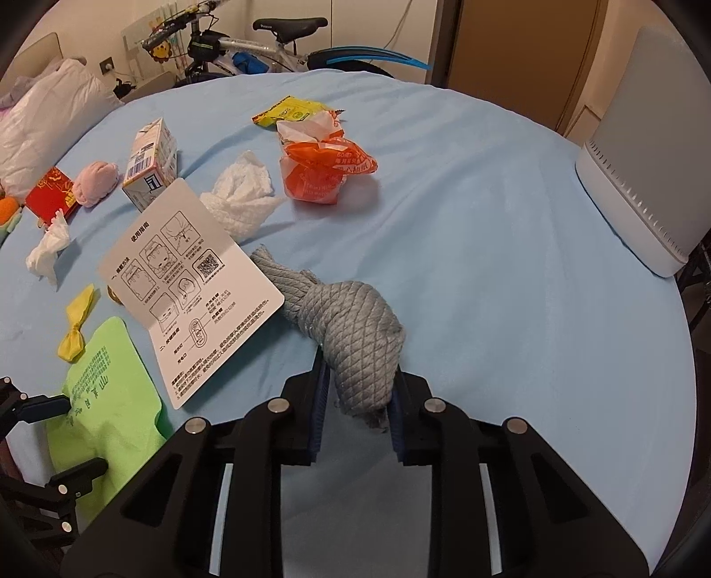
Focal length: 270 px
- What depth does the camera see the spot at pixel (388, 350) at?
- 9.0 centimetres
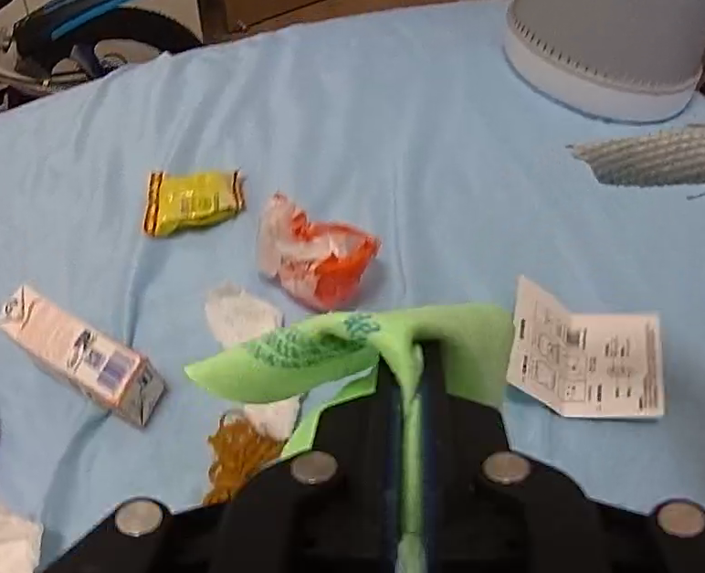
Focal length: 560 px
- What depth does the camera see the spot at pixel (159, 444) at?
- 34.4 centimetres
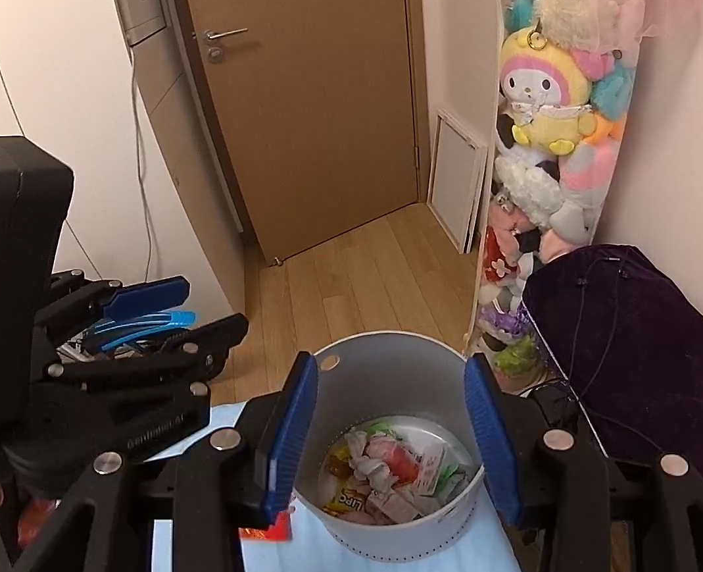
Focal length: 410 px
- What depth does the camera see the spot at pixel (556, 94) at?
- 50.5 centimetres
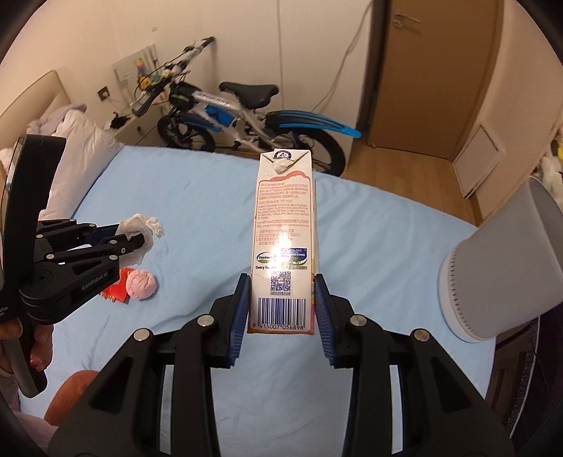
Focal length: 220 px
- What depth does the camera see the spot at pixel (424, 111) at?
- 106.4 centimetres
